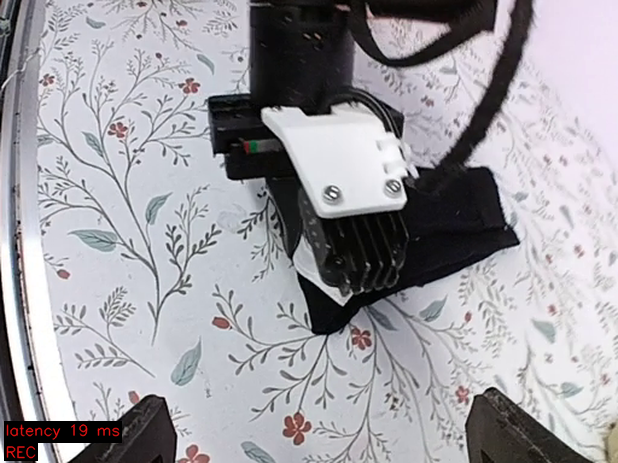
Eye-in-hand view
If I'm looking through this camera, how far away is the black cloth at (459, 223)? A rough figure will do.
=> Estimated at 0.31 m.
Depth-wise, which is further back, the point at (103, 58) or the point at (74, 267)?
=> The point at (103, 58) is the more distant one.
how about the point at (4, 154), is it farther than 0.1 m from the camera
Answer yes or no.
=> yes
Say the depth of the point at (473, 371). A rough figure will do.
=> 0.28 m from the camera.
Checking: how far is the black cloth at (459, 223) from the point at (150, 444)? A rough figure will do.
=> About 0.28 m.
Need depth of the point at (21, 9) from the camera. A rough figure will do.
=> The point at (21, 9) sits about 0.32 m away.
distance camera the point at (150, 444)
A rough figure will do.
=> Maybe 0.08 m.
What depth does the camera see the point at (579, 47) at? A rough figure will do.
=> I'd say 0.50 m.
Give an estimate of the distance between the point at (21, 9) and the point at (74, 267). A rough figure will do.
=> My estimate is 0.32 m.
